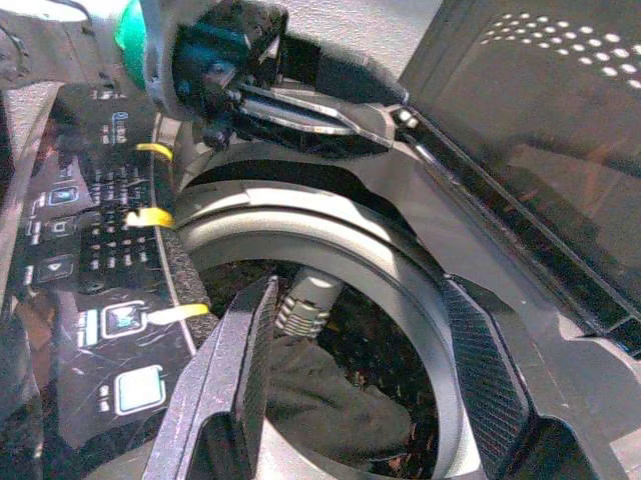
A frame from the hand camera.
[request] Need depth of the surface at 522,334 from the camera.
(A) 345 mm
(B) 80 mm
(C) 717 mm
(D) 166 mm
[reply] (B)
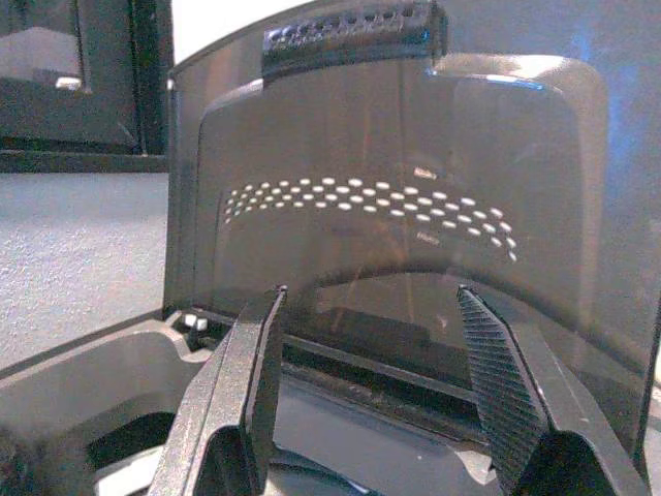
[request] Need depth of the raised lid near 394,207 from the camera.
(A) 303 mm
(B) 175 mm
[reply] (A)
